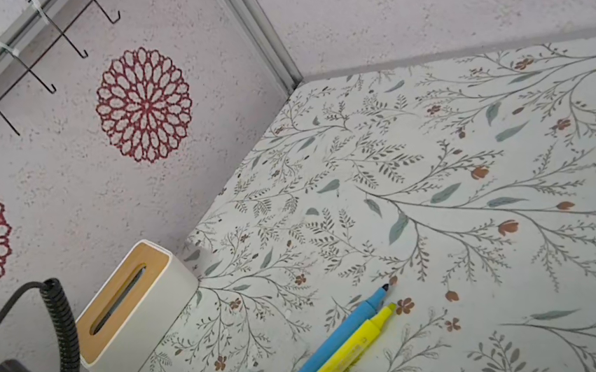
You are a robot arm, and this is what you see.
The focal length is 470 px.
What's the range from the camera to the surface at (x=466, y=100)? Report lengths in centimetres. 59.5
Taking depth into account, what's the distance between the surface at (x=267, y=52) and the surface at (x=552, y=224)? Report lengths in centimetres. 58.4
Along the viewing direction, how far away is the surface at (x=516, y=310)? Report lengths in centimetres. 39.7
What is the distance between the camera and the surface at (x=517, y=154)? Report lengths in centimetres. 50.3
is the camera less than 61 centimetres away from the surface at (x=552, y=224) yes
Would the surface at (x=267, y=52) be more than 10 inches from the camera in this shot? yes
